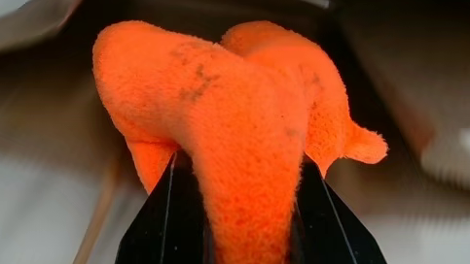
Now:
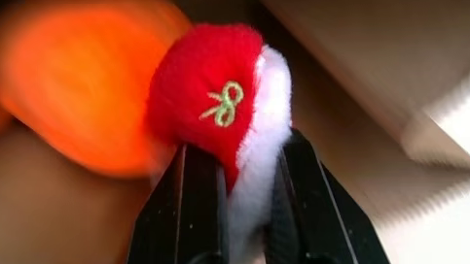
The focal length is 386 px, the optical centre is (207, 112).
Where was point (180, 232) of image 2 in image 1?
on the gripper
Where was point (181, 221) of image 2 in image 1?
on the gripper
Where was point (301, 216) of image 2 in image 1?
on the gripper
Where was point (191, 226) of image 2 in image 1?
on the gripper
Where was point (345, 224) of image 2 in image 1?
on the gripper
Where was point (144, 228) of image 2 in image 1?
on the gripper
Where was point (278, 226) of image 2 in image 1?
on the gripper
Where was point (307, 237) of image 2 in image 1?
on the gripper
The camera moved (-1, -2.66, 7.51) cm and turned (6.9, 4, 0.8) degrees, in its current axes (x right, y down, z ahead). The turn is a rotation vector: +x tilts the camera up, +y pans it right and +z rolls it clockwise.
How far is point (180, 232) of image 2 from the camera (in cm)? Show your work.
Same point in image 1: it moves with the camera, so can't triangulate
Depth ≈ 6.1 cm
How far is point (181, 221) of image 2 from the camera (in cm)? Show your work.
Same point in image 1: it moves with the camera, so can't triangulate
Depth ≈ 6.2 cm
